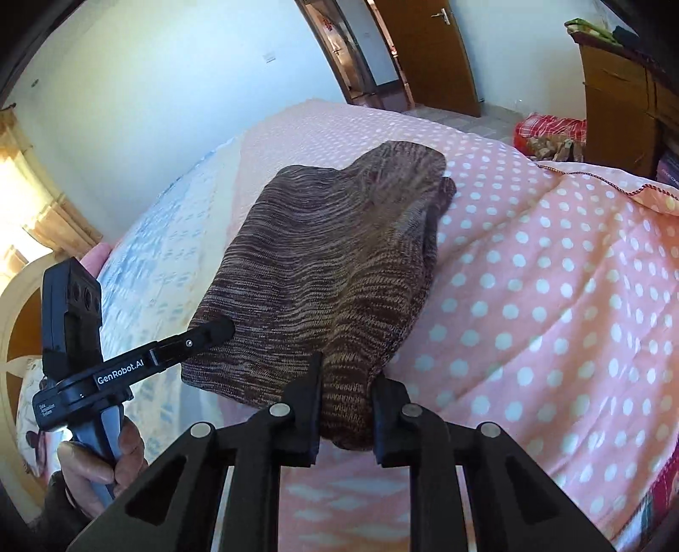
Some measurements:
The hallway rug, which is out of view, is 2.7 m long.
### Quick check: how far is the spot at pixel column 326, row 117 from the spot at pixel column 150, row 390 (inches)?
31.2

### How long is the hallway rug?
The hallway rug is 2.7 m long.

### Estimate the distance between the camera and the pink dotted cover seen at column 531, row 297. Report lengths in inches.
5.5

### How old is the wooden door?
I can't tell the door's age from the photo.

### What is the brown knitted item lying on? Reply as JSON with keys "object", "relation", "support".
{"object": "brown knitted item", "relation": "on", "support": "bed"}

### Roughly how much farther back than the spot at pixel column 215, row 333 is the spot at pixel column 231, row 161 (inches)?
23.0

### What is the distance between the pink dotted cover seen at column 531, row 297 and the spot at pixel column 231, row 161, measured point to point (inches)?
36.2

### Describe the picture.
Black gripper jaws hold a brown knitted item over a bed with pink dotted and blue bedding, while a hand grips a device handle at the left and an open door and a wooden cabinet stand in the background.

